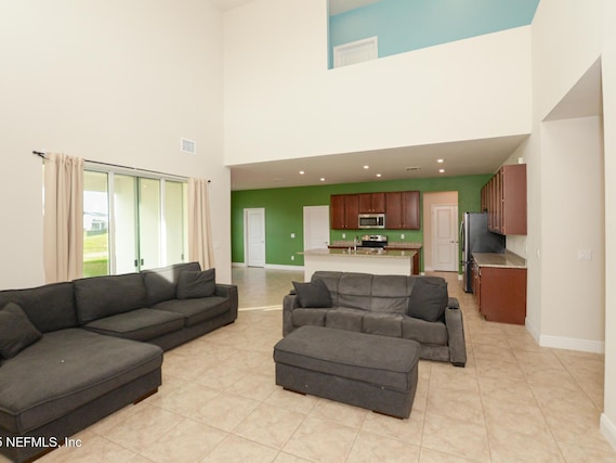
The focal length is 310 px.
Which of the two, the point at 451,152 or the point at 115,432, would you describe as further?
the point at 451,152

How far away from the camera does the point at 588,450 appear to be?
2020mm

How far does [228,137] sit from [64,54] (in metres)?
2.81

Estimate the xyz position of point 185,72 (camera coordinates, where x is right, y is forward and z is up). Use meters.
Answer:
(-2.09, 5.34, 2.72)

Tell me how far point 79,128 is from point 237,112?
2.86 meters

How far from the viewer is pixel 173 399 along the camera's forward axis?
2.68 meters

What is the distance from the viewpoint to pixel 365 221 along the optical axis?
353 inches

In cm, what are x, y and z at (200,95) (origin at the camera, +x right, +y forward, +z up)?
(-194, 565, 245)

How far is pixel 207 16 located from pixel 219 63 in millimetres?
795

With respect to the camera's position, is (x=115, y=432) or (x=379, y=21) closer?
(x=115, y=432)

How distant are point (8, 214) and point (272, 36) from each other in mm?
4932

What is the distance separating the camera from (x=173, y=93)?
511cm

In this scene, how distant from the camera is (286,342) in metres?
2.81

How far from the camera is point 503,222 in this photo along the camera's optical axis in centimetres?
455

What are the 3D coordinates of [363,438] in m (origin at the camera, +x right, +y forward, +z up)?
(0.38, 2.15, -1.42)

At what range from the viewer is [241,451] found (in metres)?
2.04

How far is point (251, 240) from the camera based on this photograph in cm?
1101

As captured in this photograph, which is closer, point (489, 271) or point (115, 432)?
point (115, 432)

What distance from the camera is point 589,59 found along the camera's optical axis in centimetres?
247

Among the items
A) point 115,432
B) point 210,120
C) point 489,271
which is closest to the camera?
point 115,432

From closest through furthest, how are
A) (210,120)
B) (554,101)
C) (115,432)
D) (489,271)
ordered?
1. (115,432)
2. (554,101)
3. (489,271)
4. (210,120)

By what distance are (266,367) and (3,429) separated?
6.52 feet

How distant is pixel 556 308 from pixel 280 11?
6.41m
